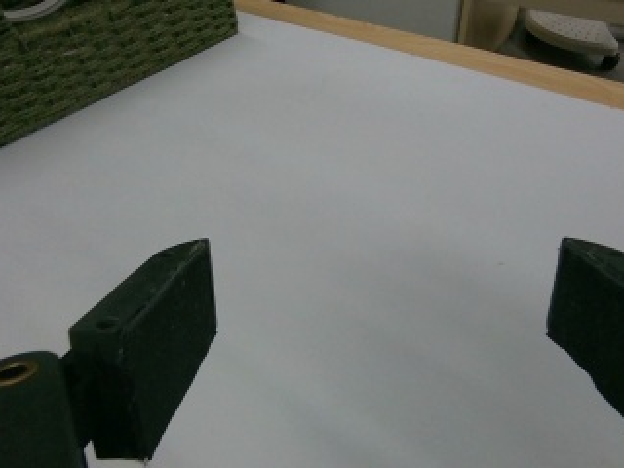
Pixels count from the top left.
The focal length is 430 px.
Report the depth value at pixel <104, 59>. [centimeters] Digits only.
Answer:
42.2
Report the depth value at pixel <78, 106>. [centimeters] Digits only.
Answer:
42.1
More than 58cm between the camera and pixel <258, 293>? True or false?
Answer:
false
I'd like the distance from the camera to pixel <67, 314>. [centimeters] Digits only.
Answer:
25.7
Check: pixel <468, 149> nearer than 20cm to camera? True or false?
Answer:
false
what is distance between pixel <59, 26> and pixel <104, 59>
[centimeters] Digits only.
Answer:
4.4
